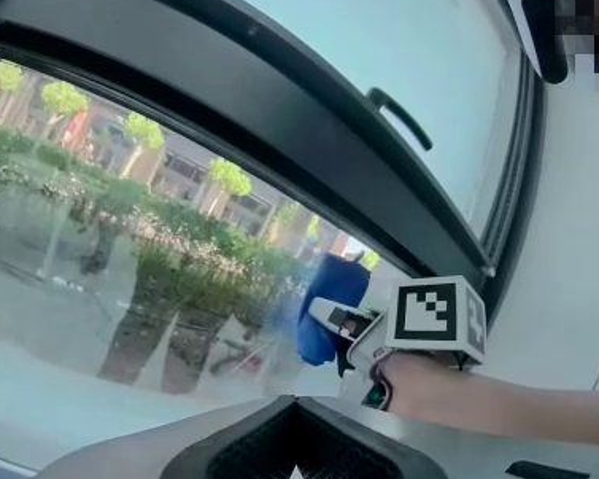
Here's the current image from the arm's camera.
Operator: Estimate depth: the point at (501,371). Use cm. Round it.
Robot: roughly 37 cm
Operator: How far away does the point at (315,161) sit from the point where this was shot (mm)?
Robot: roughly 233 mm
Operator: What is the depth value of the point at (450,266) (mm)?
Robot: roughly 382 mm
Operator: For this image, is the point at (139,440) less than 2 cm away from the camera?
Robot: no
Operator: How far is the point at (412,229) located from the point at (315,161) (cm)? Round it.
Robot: roughly 17 cm
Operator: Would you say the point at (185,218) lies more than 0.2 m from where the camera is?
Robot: yes
